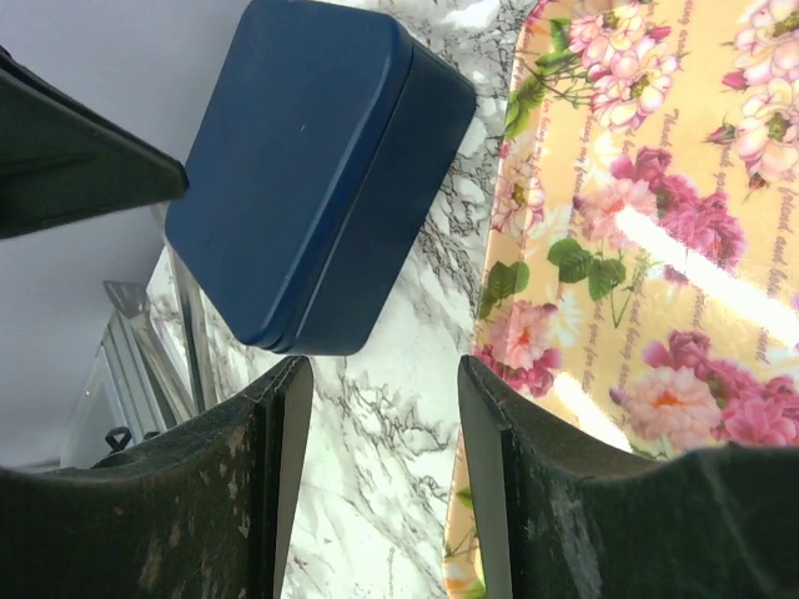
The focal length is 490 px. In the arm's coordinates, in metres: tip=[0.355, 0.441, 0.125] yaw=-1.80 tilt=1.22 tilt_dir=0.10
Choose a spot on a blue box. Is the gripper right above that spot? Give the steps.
Blue box: pixel (337, 121)
Where the gripper would land: (537, 381)
Gap right in the image ≈ -0.061 m
Gap up in the image ≈ 0.126 m
Image right, in the arm's axes = (cos(yaw), sin(yaw)) = (cos(-1.80), sin(-1.80)) = (-0.227, -0.974)
Image up, in the arm's axes = (-sin(yaw), cos(yaw)) = (0.974, -0.227)
Move = gap right × image right + gap up × image up = -0.061 × (-0.227, -0.974) + 0.126 × (0.974, -0.227) = (0.137, 0.031) m
Goal = tip + move = (0.355, 0.441) + (0.137, 0.031) = (0.492, 0.472) m
Distance to move = √(0.137² + 0.031²) = 0.140 m
Lined up (within 0.02 m)? 0.140 ≥ 0.02, so no
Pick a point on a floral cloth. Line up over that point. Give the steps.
Floral cloth: pixel (639, 306)
Where the gripper would land: (537, 381)
Gap right in the image ≈ 0.048 m
Gap up in the image ≈ 0.027 m
Image right, in the arm's axes = (cos(yaw), sin(yaw)) = (cos(-1.80), sin(-1.80)) = (-0.227, -0.974)
Image up, in the arm's axes = (-sin(yaw), cos(yaw)) = (0.974, -0.227)
Move = gap right × image right + gap up × image up = 0.048 × (-0.227, -0.974) + 0.027 × (0.974, -0.227) = (0.015, -0.053) m
Goal = tip + move = (0.355, 0.441) + (0.015, -0.053) = (0.370, 0.388) m
Distance to move = √(0.015² + (-0.053)²) = 0.055 m
Lined up before the move (within 0.02 m)? 0.055 ≥ 0.02, so no
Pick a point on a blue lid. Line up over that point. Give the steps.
Blue lid: pixel (315, 71)
Where the gripper would land: (537, 381)
Gap right in the image ≈ -0.080 m
Gap up in the image ≈ 0.164 m
Image right, in the arm's axes = (cos(yaw), sin(yaw)) = (cos(-1.80), sin(-1.80)) = (-0.227, -0.974)
Image up, in the arm's axes = (-sin(yaw), cos(yaw)) = (0.974, -0.227)
Move = gap right × image right + gap up × image up = -0.080 × (-0.227, -0.974) + 0.164 × (0.974, -0.227) = (0.178, 0.041) m
Goal = tip + move = (0.355, 0.441) + (0.178, 0.041) = (0.533, 0.482) m
Distance to move = √(0.178² + 0.041²) = 0.183 m
Lined up before the move (within 0.02 m)? 0.183 ≥ 0.02, so no
